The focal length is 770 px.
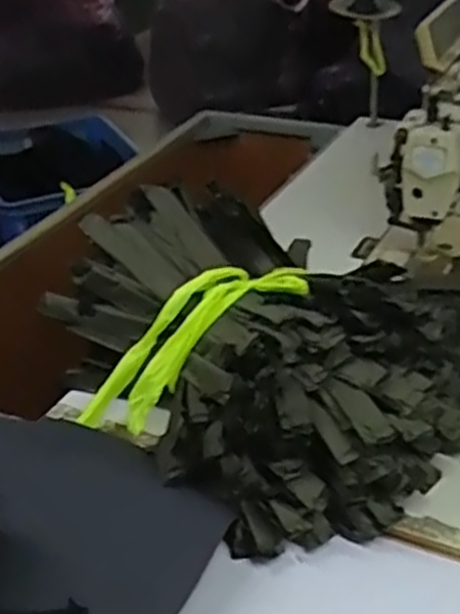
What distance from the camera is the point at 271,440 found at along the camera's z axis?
0.761 metres

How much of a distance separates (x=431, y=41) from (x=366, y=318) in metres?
0.706

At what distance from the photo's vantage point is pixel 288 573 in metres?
0.758

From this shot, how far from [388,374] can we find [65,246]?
80.2cm

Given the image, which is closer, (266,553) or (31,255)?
(266,553)

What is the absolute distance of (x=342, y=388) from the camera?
0.769m

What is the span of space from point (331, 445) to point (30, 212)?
1.250 m

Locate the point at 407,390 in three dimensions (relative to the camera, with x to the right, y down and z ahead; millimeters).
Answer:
(175, 83, 759)

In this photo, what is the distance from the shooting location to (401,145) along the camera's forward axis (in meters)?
1.157

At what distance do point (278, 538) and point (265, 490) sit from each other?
49 mm

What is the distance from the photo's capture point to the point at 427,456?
2.631 feet

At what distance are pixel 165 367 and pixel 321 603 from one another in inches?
11.87

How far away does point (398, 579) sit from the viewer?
0.756m

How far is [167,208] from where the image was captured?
1.029 m

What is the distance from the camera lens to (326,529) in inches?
30.18

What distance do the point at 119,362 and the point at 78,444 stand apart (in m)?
0.113

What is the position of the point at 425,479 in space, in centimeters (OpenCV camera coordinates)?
(19.6, 17.3, 76.3)

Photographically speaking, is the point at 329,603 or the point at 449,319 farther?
the point at 449,319

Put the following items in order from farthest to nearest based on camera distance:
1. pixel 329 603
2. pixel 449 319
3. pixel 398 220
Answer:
pixel 398 220, pixel 449 319, pixel 329 603

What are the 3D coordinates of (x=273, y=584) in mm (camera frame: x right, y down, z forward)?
(43, 276, 752)

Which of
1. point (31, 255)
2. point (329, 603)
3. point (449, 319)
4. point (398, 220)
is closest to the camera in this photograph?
point (329, 603)

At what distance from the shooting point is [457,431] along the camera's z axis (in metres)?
0.782

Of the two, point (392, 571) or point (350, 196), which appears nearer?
point (392, 571)
